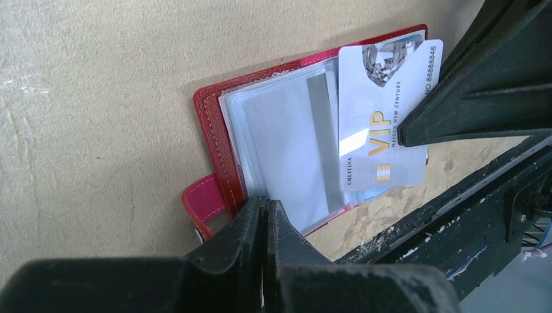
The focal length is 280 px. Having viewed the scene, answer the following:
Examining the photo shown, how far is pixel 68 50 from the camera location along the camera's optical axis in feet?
0.327

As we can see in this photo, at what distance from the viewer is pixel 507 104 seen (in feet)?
0.467

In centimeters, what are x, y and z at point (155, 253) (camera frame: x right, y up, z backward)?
(-6.0, -4.5, -13.3)

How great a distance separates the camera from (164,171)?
126 millimetres

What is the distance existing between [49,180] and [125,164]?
26 mm

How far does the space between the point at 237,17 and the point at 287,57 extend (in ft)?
0.101

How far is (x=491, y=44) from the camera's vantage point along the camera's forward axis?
0.131m

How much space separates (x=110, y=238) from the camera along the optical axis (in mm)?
121

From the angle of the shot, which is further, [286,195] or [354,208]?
[354,208]

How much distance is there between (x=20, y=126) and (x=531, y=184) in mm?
452

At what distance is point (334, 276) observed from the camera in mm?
32

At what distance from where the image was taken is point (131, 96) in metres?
0.113

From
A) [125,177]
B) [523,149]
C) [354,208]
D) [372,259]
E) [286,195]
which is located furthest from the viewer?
[523,149]

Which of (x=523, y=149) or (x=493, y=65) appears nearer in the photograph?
(x=493, y=65)

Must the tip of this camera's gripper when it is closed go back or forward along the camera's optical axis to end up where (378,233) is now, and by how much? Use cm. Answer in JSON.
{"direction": "forward", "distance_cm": 7.1}

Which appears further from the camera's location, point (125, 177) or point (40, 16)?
point (125, 177)

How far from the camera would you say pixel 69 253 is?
11.5 centimetres

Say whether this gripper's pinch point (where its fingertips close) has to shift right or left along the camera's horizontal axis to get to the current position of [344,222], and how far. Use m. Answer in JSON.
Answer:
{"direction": "right", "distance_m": 0.052}

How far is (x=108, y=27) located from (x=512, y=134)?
0.192 m

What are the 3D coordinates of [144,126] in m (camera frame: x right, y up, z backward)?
(-0.058, 0.014, -0.118)

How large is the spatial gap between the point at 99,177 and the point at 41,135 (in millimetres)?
24

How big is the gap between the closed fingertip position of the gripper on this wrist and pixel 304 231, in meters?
0.037

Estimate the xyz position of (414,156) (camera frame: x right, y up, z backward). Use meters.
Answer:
(0.085, 0.002, -0.176)

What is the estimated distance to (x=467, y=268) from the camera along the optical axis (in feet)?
0.984

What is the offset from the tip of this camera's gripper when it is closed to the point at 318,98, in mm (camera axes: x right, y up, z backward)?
(28, 57, -1)

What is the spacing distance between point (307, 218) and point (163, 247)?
0.080 metres

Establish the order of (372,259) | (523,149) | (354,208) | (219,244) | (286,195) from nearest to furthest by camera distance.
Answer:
(219,244)
(286,195)
(354,208)
(372,259)
(523,149)
